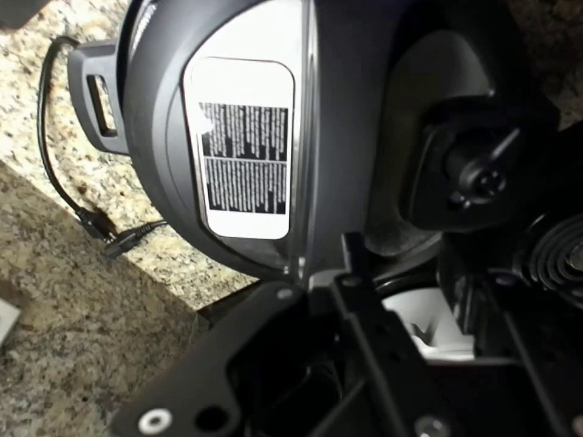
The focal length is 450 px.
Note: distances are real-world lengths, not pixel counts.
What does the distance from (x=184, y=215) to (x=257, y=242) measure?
0.141ft

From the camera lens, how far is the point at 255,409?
0.333 ft

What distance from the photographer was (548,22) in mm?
413

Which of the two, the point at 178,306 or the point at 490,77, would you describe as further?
the point at 178,306

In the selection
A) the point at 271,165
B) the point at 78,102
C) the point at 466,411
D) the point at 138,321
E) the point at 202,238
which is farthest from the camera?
the point at 138,321

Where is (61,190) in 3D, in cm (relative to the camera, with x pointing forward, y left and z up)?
(52.0, 25.6, 3.2)

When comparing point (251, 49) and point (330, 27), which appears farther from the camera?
point (251, 49)

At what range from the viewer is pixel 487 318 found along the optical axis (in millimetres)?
123

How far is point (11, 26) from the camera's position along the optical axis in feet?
1.440

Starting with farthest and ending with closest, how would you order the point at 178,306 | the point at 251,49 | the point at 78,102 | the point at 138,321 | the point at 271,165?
1. the point at 178,306
2. the point at 138,321
3. the point at 78,102
4. the point at 271,165
5. the point at 251,49

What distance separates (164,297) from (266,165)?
46.9cm

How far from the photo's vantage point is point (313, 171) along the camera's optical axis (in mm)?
187

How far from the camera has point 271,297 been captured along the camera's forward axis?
11.7 centimetres

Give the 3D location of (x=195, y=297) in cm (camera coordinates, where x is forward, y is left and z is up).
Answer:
(66.4, 14.0, -11.5)

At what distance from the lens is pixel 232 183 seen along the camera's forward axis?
9.10 inches

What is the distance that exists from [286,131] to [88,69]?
0.136 meters

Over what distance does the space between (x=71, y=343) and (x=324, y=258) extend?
396 millimetres

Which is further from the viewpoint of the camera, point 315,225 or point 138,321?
point 138,321

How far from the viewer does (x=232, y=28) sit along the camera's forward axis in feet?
0.606

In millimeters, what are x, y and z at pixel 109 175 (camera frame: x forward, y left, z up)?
(536, 211, 50)

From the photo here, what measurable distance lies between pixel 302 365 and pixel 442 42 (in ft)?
0.502

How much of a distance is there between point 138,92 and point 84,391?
38.1 cm

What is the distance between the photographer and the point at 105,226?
56.8 cm
